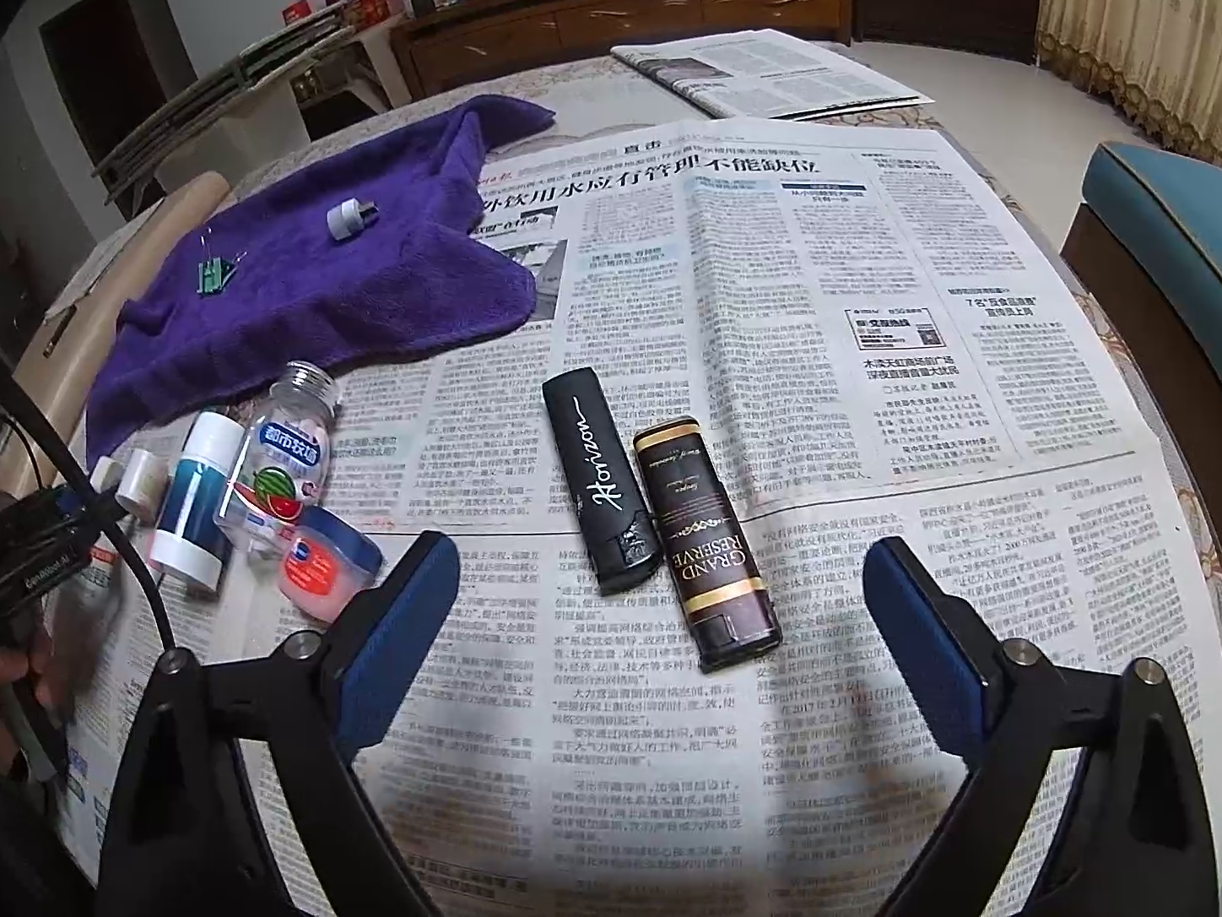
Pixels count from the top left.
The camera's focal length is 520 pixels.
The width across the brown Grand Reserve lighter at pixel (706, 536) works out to two centimetres.
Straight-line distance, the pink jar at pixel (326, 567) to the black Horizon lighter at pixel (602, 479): ten centimetres.
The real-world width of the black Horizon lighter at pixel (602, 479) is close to two centimetres.
